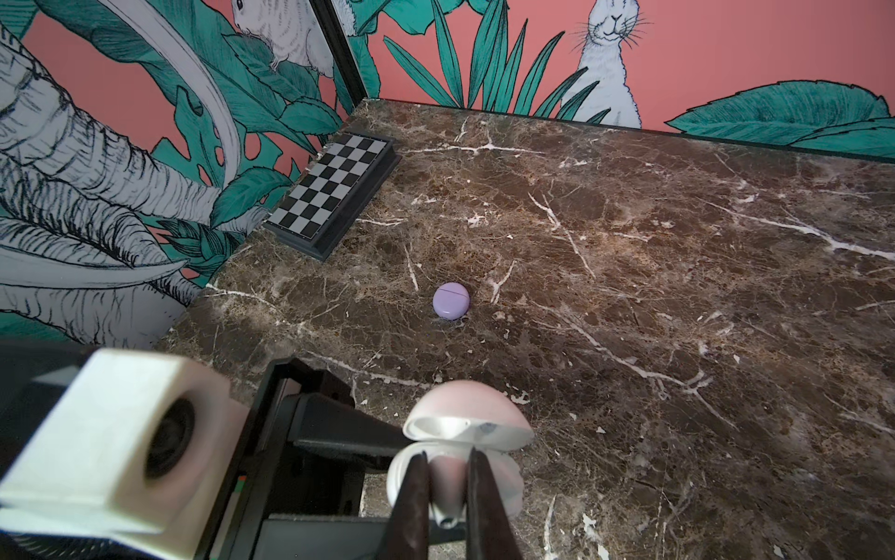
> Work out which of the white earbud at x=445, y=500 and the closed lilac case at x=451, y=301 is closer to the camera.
white earbud
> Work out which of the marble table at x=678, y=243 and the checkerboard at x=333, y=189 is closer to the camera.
marble table
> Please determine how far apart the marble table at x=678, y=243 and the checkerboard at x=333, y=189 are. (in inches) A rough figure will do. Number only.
21
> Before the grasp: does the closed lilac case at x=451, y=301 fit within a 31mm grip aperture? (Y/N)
N
